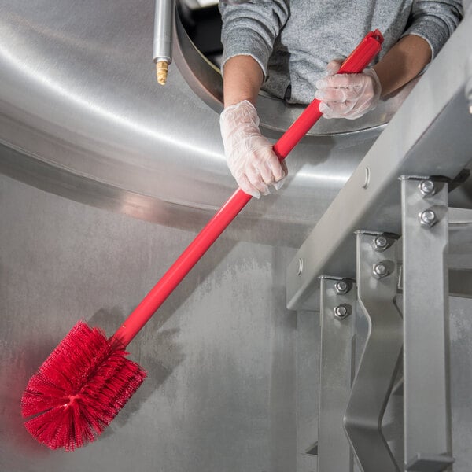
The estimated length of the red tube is 0.6 metres.
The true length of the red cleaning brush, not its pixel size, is 0.8 metres.
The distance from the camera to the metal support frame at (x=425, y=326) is 1.2 metres.
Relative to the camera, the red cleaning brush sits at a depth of 1.4 metres.
